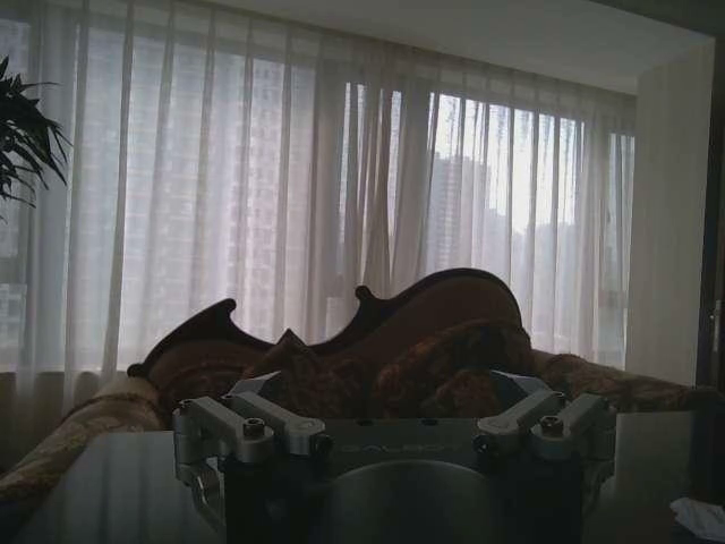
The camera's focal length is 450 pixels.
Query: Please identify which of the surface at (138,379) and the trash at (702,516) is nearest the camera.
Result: The trash at (702,516).
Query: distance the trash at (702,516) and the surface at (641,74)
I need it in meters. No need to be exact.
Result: Roughly 2.75 meters.
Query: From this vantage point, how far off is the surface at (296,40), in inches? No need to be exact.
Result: Roughly 94 inches.
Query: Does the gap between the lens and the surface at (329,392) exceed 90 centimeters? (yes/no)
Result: Yes.
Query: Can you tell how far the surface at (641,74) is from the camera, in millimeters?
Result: Roughly 2441 millimeters.
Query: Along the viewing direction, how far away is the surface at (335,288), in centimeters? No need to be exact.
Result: Roughly 248 centimeters.
